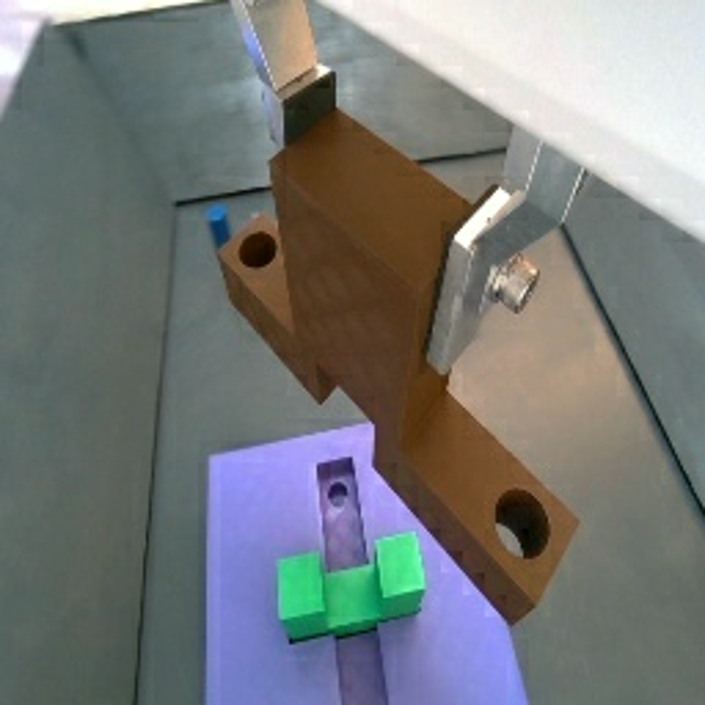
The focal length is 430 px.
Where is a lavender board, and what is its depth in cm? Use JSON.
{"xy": [262, 499], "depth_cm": 38.1}
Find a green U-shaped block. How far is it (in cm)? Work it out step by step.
Position in the image: (315, 601)
Edges: (279, 604), (422, 575)
Size in pixels = √((422 − 279)² + (604 − 575)²) = 146 px
Physical size ≈ 9.8 cm
Depth = focal length × physical size / size in pixels = 430 × 9.8 / 146 = 28.9 cm
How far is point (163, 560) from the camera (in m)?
0.413
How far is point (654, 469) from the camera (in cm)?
43.6
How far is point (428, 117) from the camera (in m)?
0.655
